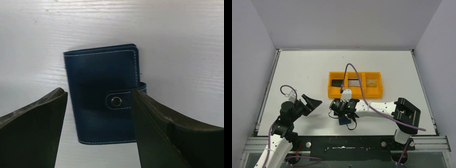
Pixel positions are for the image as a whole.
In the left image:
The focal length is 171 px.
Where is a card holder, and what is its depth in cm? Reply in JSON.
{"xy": [102, 81], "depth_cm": 17.5}
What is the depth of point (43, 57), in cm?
19.2
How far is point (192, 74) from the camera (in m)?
0.182
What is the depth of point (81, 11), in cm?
17.6
